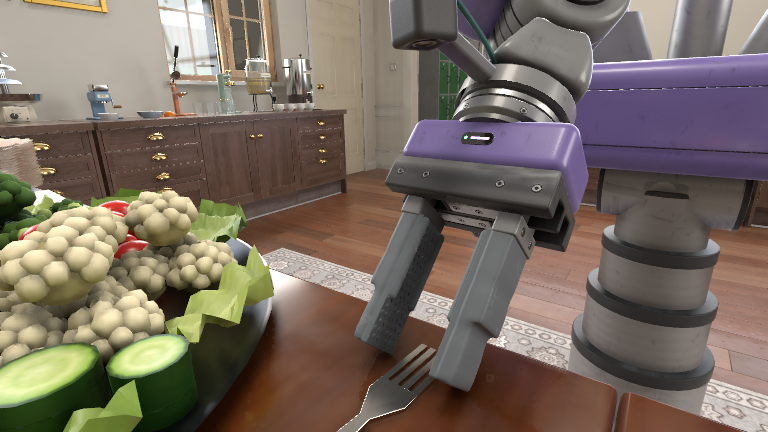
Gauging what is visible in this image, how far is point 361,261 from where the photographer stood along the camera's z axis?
2.25 metres

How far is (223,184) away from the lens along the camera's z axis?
2.78m

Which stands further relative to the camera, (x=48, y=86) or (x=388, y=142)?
(x=388, y=142)

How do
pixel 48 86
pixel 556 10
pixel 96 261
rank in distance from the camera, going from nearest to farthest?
pixel 96 261, pixel 556 10, pixel 48 86

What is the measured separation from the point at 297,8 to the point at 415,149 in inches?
164.01

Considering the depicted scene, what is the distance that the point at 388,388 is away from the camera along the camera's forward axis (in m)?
0.19

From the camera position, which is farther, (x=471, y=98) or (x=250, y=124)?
(x=250, y=124)

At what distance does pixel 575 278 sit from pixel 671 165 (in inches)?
72.09

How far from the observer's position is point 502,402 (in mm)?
183

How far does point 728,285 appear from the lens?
189.2 centimetres

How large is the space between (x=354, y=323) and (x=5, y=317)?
0.563ft

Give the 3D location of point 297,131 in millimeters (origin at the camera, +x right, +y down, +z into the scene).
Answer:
(-715, -699, 3245)

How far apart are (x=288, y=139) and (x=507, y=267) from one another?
10.446ft

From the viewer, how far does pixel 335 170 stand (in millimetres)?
3697

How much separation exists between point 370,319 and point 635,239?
1.348 ft

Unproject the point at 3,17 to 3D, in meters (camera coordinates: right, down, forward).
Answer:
(-2.134, -1.113, 2.200)

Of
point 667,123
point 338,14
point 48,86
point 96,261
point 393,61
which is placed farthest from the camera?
point 393,61

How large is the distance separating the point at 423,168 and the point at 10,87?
3075mm

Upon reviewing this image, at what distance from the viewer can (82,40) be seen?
250.1 centimetres

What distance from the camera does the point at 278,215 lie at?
124.97 inches

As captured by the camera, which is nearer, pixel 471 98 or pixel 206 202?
pixel 471 98

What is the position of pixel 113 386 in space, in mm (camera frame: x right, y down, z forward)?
(-109, 69, 158)

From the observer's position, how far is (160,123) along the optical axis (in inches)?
91.96
